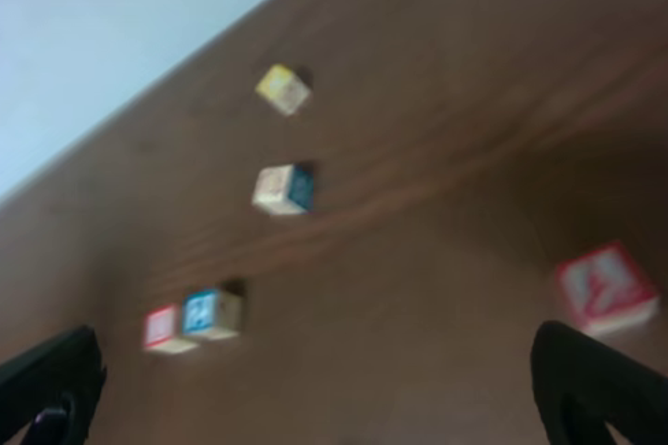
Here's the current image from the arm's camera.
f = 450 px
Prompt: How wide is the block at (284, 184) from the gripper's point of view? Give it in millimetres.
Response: 46 mm

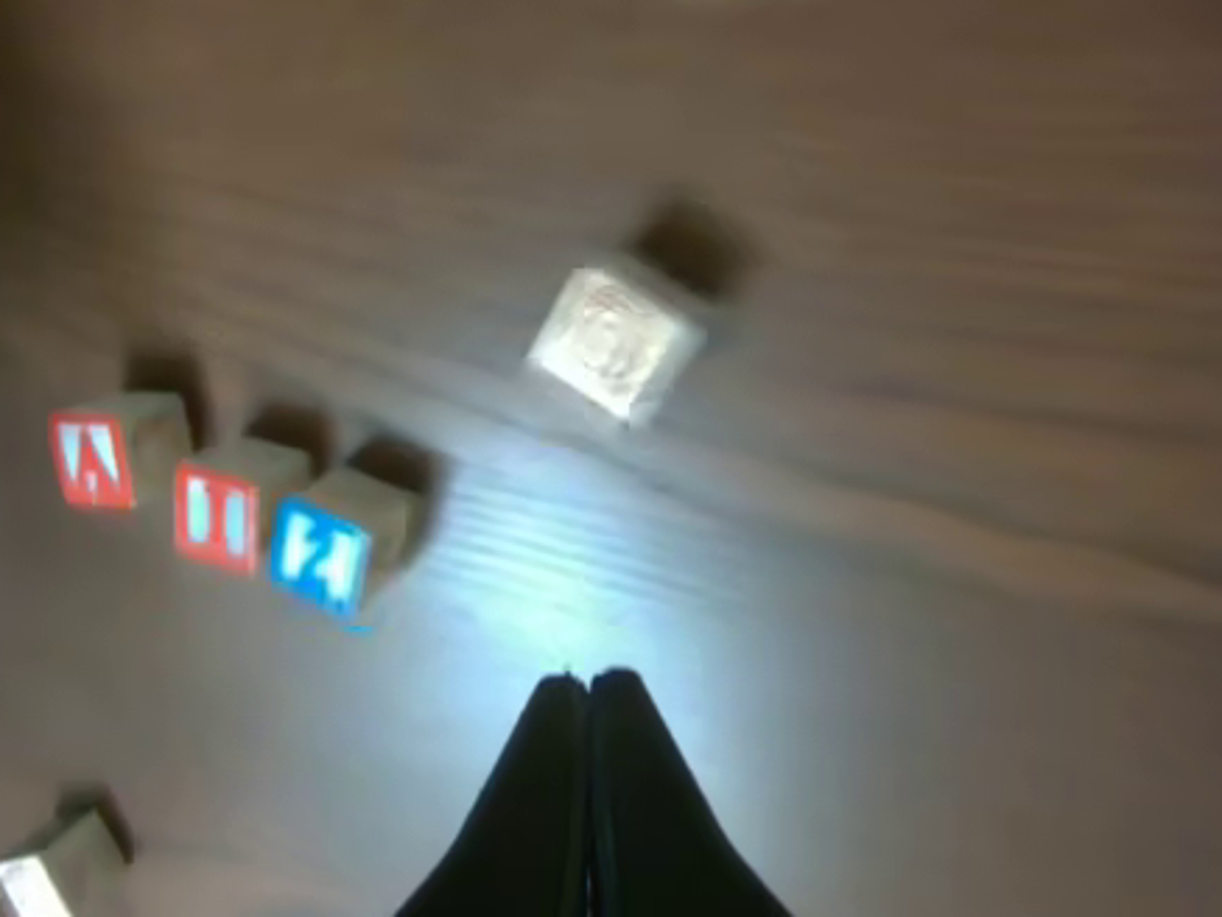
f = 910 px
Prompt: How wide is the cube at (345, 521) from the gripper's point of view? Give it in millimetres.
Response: 40 mm

